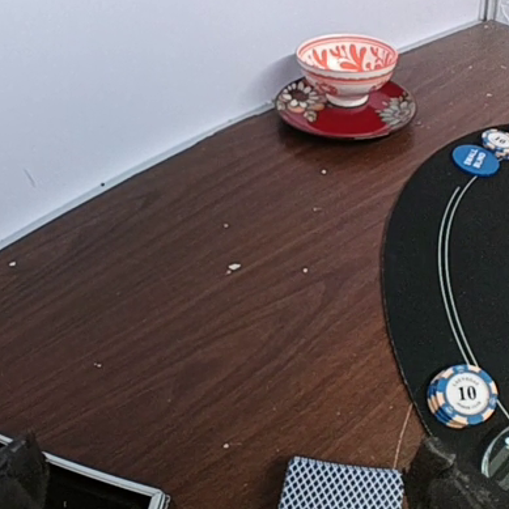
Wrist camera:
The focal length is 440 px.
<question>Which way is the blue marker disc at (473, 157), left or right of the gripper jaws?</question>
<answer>Going by the photo, right.</answer>
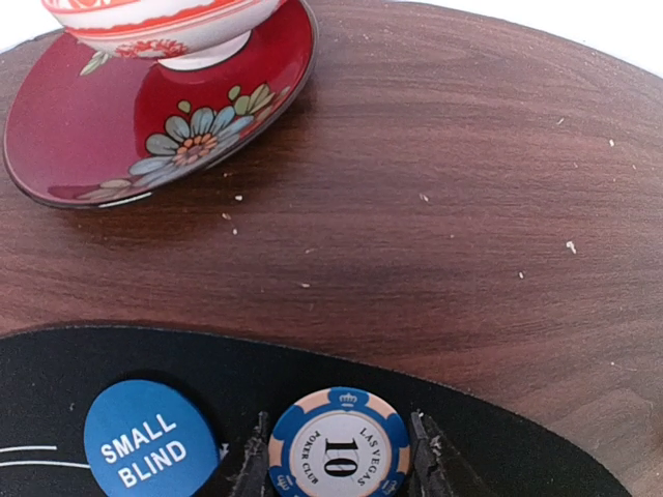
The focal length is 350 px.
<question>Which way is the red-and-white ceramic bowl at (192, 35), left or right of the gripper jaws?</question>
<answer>Going by the photo, left.</answer>
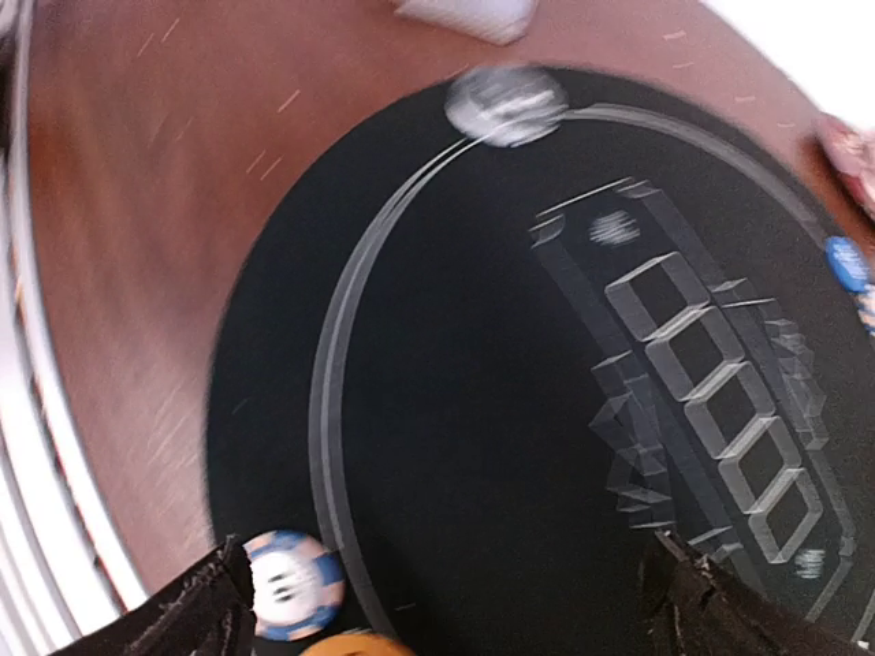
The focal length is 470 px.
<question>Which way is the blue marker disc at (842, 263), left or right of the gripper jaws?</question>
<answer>Going by the photo, right.</answer>
